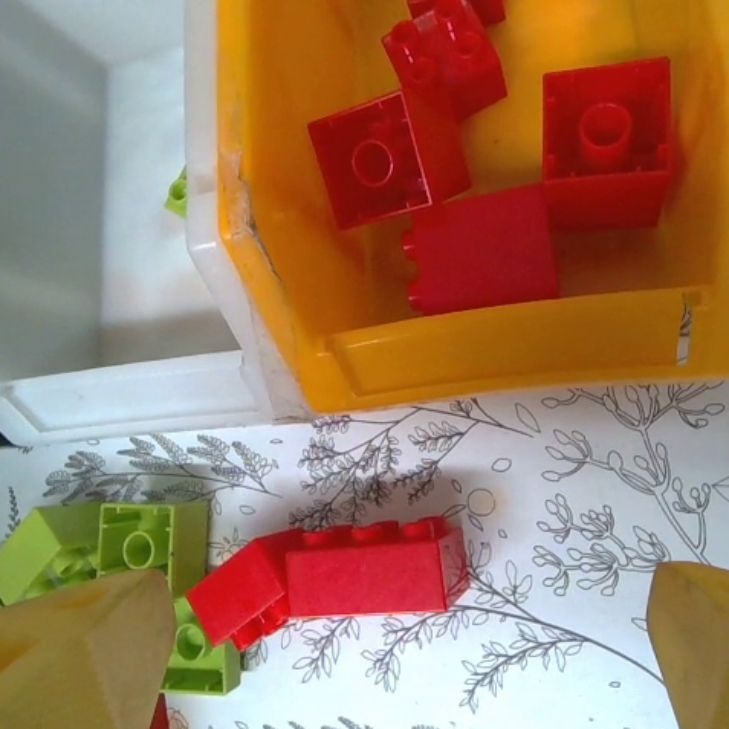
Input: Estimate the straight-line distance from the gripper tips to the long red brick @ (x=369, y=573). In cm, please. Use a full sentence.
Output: The long red brick @ (x=369, y=573) lies roughly 8.0 cm from the fingertips.
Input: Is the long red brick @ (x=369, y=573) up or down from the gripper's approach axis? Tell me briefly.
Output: Move the gripper down.
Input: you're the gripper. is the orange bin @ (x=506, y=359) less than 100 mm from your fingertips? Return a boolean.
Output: True
